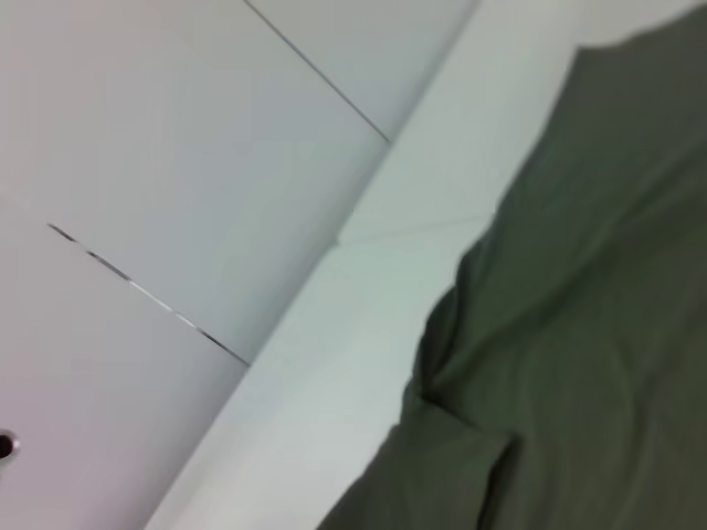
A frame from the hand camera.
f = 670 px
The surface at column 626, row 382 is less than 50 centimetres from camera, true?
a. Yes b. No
a
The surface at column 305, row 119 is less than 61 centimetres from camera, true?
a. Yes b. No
b
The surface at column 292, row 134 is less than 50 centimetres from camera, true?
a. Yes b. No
b
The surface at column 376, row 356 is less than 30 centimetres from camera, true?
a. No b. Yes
a
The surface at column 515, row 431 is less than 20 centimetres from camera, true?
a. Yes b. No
b
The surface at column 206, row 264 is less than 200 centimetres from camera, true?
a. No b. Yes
b
